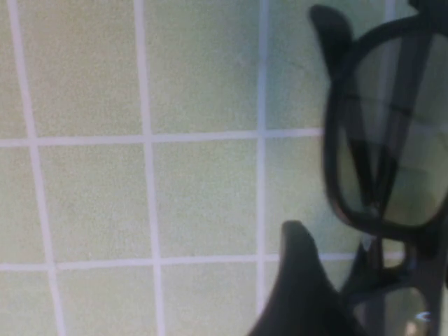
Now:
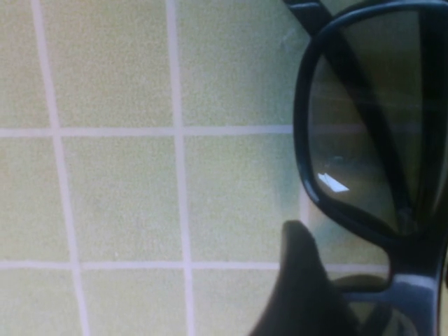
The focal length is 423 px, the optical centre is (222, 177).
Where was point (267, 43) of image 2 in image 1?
[225, 61]
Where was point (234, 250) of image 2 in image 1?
[199, 246]
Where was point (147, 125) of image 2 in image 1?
[118, 133]
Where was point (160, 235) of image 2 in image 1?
[132, 234]
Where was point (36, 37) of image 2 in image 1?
[14, 54]
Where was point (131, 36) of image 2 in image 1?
[103, 54]
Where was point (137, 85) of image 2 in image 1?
[109, 97]
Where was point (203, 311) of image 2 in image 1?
[172, 304]
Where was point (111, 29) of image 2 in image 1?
[85, 47]
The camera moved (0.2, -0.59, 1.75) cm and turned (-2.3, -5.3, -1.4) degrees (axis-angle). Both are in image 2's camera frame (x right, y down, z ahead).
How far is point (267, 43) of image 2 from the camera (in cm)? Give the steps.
In image 1: (225, 61)
Lens distortion: small
Without the rotation = (225, 61) rotated by (2.3, 5.3, 1.4) degrees = (268, 42)
Disparity in x = 268 - 267 = 1 px, too small to triangulate
Estimated depth ≈ 13.6 cm
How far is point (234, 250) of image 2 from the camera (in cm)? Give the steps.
In image 1: (199, 246)
Lens distortion: small
Without the rotation = (199, 246) rotated by (2.3, 5.3, 1.4) degrees = (237, 229)
Disparity in y = 229 - 250 = -21 px
Pixels from centre = 229 - 177 = 52 px
Depth = (focal length · move down - pixels from centre · move ahead) / disparity = (423 · (-0.59) - 52 · 1.75) / (-21) = (-249.57 - 91) / (-21) = -340.57 / (-21) = 16.2 cm
